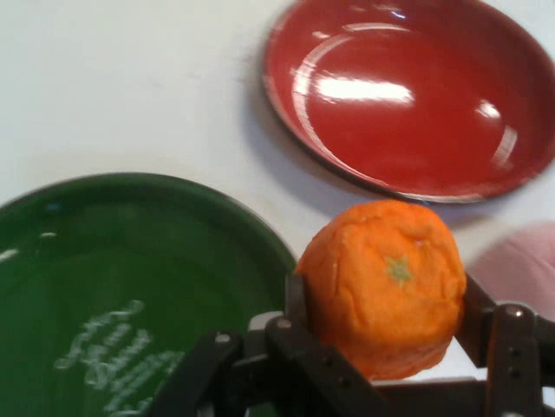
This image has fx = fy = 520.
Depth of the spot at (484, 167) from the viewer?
The spot at (484, 167) sits about 39.9 cm away.

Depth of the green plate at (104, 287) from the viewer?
The green plate at (104, 287) sits about 30.3 cm away.

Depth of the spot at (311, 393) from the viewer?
The spot at (311, 393) sits about 10.4 cm away.

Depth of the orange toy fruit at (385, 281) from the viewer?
The orange toy fruit at (385, 281) sits about 15.2 cm away.

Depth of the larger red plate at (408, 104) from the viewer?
The larger red plate at (408, 104) sits about 42.4 cm away.

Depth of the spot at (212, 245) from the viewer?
The spot at (212, 245) sits about 31.5 cm away.

